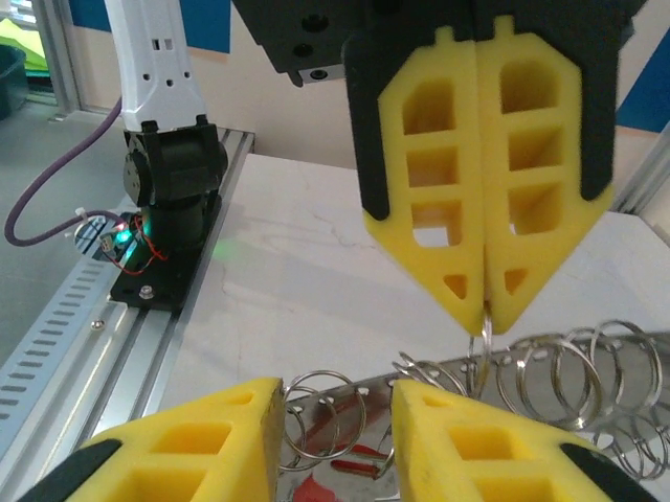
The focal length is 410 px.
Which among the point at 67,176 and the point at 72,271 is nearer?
the point at 72,271

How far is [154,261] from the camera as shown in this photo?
42.7cm

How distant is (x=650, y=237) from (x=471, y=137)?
78.5 centimetres

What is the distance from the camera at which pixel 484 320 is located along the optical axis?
91 mm

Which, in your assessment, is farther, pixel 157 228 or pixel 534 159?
pixel 157 228

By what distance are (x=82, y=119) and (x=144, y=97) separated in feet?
1.300

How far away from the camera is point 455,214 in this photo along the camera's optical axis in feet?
0.294

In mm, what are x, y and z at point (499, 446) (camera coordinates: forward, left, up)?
(70, -29, -34)

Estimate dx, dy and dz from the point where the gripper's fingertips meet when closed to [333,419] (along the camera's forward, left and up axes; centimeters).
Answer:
(1.0, 0.1, -0.9)

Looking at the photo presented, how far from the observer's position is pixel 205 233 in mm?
479

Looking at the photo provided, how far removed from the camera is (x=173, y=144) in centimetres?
35.8

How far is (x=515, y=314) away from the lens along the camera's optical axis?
0.090 m

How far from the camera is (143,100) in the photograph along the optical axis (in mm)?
337

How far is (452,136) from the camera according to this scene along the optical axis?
8.2 centimetres

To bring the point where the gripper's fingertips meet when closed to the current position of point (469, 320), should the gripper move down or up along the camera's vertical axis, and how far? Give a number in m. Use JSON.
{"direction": "up", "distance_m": 0.018}

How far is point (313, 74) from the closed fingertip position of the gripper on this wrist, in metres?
0.100

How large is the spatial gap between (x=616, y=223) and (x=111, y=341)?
777mm

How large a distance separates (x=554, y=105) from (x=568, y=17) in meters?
0.015

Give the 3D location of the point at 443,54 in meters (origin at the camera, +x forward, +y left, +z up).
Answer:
(0.080, -0.022, 0.038)

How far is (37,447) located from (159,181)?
219mm

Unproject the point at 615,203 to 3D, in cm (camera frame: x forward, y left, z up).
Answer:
(80.0, -55.4, 9.4)

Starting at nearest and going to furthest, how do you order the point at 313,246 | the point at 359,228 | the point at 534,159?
the point at 534,159, the point at 313,246, the point at 359,228

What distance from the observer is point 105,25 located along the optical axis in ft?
1.952

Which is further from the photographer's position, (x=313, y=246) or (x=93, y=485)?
(x=313, y=246)

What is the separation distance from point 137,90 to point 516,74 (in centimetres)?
33.2

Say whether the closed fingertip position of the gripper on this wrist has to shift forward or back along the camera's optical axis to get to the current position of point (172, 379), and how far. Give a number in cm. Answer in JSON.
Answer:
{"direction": "forward", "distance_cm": 24.9}

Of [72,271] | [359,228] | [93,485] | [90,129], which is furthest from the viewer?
[90,129]
